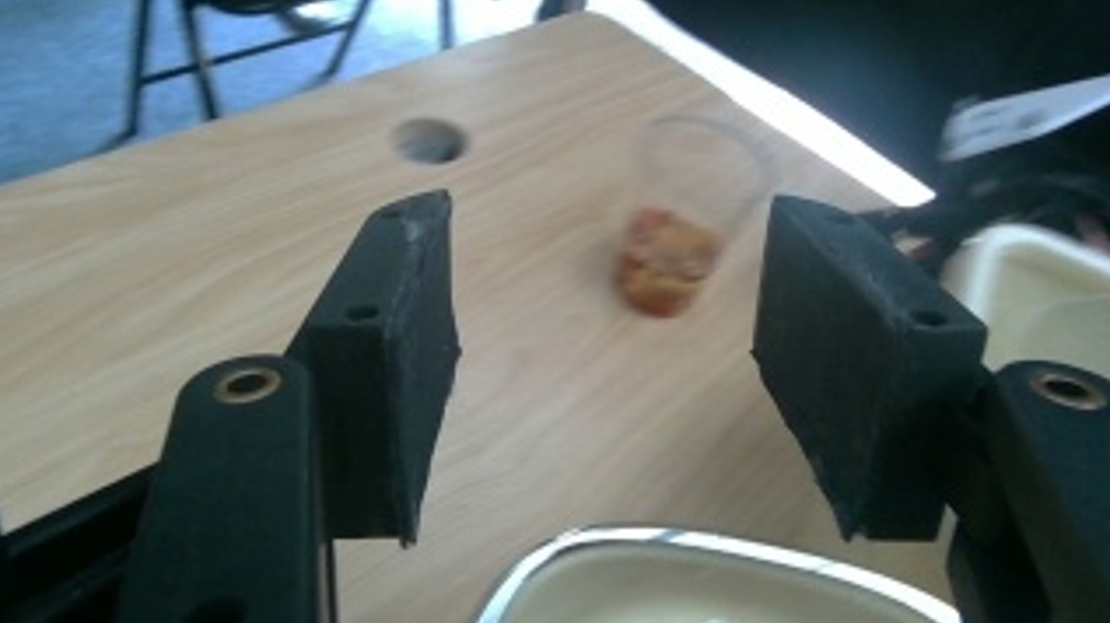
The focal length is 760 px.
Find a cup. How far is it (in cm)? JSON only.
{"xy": [670, 246], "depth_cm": 39.0}
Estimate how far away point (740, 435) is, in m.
0.375
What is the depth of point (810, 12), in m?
1.393
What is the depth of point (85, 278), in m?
0.374
